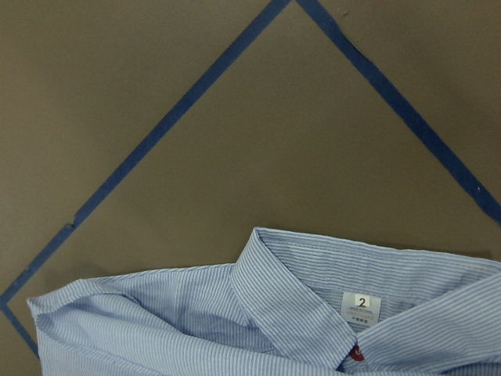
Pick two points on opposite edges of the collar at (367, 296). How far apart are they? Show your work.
Physical size ≈ 7.2 cm
Endpoints: (360, 349), (375, 246)
Size in the image = sqrt((375 - 360)^2 + (349 - 246)^2) = 104 px
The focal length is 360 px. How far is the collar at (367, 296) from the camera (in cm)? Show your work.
Distance from the camera = focal length * physical size / size in the image = 360 * 7.2 / 104 = 24.9 cm
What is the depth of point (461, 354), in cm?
23.0
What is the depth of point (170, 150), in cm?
28.1
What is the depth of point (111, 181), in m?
0.30
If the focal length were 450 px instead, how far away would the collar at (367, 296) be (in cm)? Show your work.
Distance from the camera = focal length * physical size / size in the image = 450 * 7.2 / 104 = 31.2 cm
